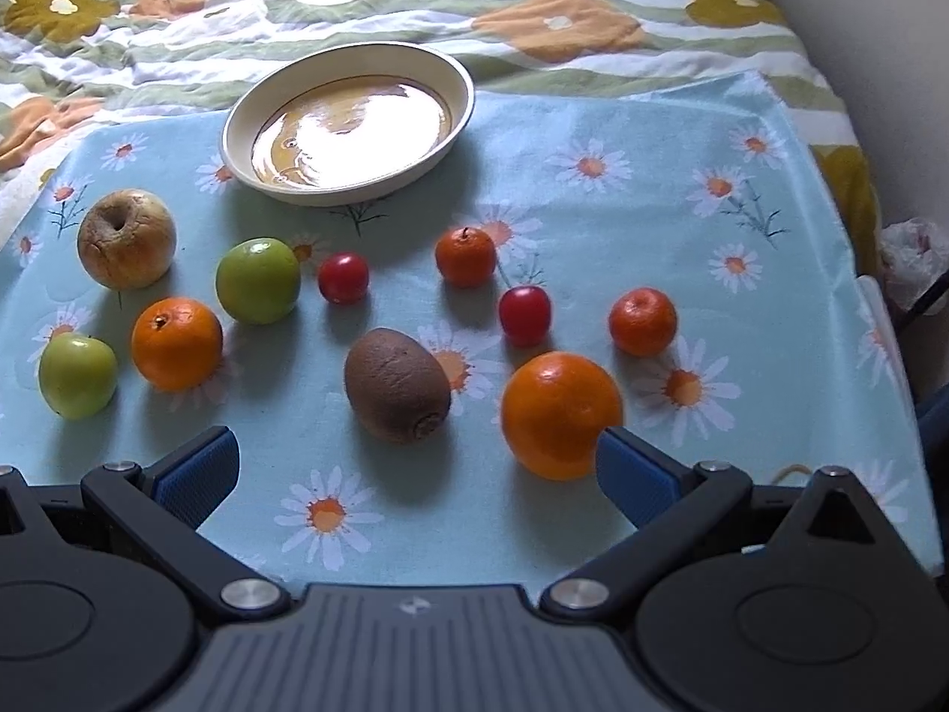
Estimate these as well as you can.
To grasp the kiwi, the gripper must open about 51 millimetres.
The depth of the kiwi is 273 millimetres.
Measured point to point, the light blue daisy cloth at (556, 514) and the cream dish at (466, 86) are 314 millimetres apart.
